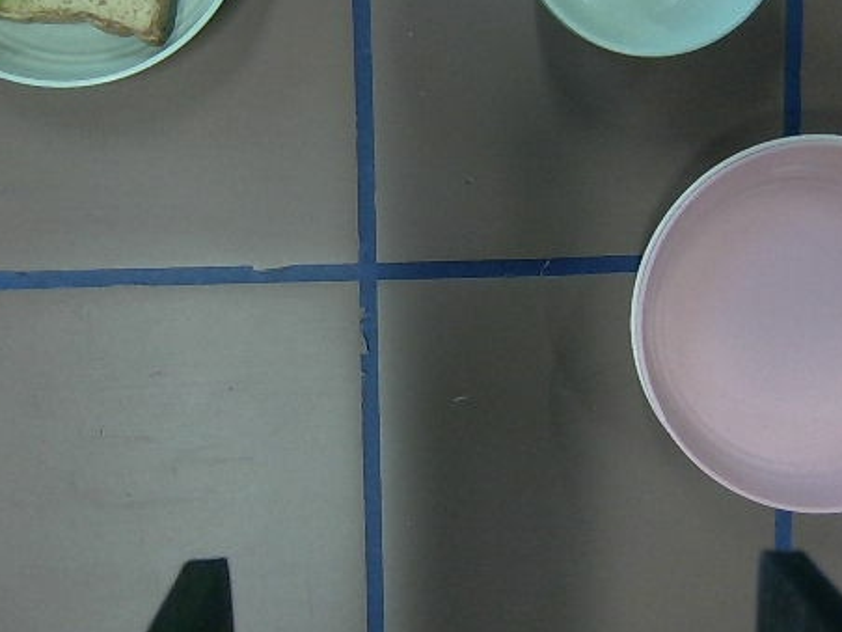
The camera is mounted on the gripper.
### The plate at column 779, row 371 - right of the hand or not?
yep

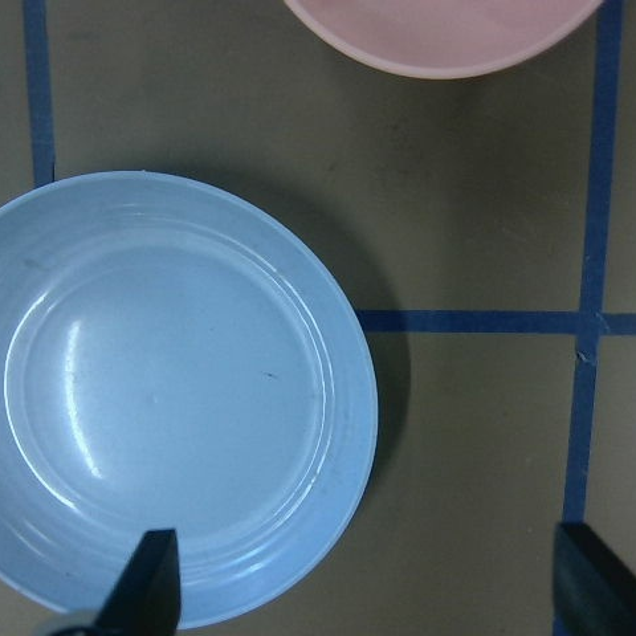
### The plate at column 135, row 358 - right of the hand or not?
nope

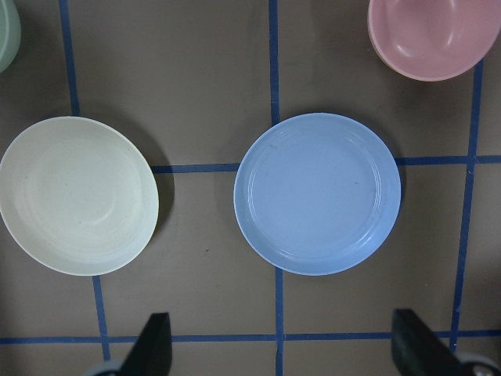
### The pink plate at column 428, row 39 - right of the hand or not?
yep

